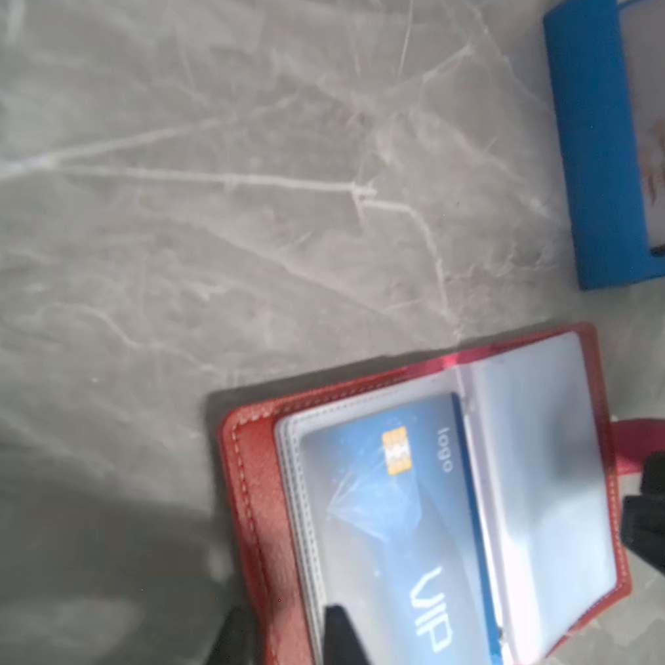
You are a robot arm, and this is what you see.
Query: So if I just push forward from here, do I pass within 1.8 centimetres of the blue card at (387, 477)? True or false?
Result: False.
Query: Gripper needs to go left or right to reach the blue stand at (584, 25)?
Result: Right.
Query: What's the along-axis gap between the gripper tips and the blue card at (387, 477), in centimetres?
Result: 3.4 centimetres.
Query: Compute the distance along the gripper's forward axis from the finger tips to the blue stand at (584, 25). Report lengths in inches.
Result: 5.8 inches.
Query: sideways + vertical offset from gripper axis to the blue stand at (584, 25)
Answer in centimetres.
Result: 11.7 centimetres right / 12.7 centimetres up.
